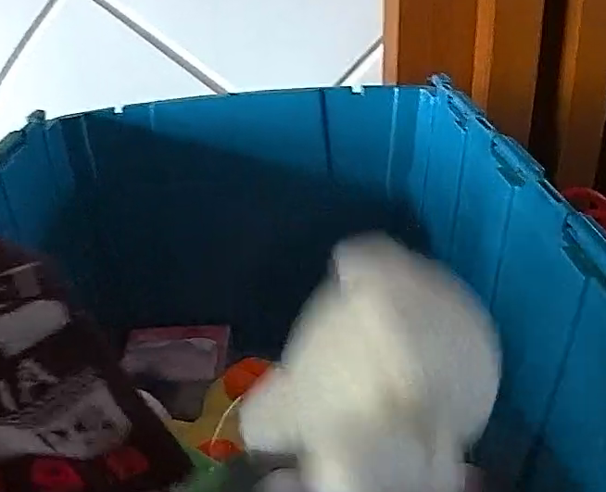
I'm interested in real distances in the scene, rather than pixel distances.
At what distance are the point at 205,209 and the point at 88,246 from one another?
0.420ft

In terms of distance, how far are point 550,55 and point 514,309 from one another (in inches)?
23.85

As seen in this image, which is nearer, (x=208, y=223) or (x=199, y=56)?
(x=208, y=223)

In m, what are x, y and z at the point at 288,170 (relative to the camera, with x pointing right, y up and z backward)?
(-0.015, 0.075, -0.559)

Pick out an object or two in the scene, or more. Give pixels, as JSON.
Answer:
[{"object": "white teddy", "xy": [380, 401]}]

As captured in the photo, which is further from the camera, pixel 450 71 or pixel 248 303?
pixel 450 71

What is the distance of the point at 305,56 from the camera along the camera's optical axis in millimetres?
825

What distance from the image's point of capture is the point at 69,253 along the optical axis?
0.519m

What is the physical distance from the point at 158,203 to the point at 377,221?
0.225 m

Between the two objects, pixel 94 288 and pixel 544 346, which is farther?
pixel 94 288

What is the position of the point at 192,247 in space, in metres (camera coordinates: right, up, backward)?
(-0.116, 0.000, -0.593)

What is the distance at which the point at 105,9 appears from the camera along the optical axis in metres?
0.728

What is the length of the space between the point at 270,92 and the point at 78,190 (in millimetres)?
216

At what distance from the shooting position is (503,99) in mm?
763

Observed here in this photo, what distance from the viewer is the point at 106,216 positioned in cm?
57.4

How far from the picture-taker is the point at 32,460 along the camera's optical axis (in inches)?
7.44

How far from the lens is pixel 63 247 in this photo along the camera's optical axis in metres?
0.510

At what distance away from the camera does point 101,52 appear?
75.7 centimetres
